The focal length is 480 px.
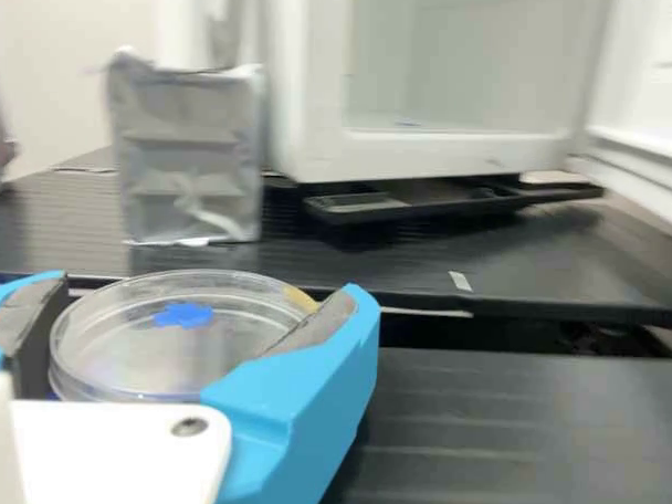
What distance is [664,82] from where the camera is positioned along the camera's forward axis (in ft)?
1.098

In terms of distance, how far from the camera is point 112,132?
305mm

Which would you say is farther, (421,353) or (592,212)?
(592,212)

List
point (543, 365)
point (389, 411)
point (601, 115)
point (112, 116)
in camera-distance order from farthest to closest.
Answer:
1. point (601, 115)
2. point (112, 116)
3. point (543, 365)
4. point (389, 411)

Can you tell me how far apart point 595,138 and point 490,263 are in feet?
0.702

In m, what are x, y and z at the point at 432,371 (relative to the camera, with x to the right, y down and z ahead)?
(0.038, 0.048, 0.190)

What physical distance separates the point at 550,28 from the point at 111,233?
45.0 cm

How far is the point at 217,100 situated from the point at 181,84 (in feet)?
0.073

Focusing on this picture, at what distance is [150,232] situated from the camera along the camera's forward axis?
332 millimetres

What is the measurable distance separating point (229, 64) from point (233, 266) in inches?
7.16

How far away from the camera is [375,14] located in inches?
24.58

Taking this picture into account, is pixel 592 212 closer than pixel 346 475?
No

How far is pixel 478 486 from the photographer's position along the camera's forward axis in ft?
0.462

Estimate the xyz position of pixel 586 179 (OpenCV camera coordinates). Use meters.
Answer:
(0.256, -0.074, 0.491)

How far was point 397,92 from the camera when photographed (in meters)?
0.675

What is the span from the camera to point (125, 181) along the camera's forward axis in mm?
316

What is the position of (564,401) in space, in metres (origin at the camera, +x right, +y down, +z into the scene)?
(0.085, 0.056, 0.179)

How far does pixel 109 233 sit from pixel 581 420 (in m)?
0.317

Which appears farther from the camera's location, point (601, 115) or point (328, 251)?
point (601, 115)

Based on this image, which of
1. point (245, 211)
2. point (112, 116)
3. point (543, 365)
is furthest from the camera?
point (245, 211)

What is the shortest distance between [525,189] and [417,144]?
15.4 cm

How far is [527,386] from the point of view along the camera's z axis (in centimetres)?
18.6

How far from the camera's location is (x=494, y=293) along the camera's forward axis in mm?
278
